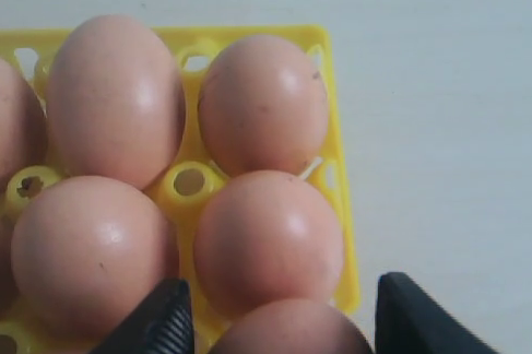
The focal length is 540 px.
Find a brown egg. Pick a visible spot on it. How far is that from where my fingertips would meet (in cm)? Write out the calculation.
Where the fingertips would meet: pixel (282, 318), depth ~ 12.0 cm
Brown egg: pixel (116, 101), depth ~ 15.4 cm
Forward = object depth - fingertip depth = 15.4 - 12.0 = 3.4 cm
Right of the fingertips ~ -4.7 cm
Down from the fingertips ~ -5.2 cm
Total distance = sqrt(forward**2 + right**2 + down**2) = sqrt(3.4**2 + (-4.7)**2 + (-5.2)**2) = 7.8 cm
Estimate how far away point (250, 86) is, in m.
0.155
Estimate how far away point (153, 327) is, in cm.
9.1
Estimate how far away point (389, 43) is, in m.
0.257
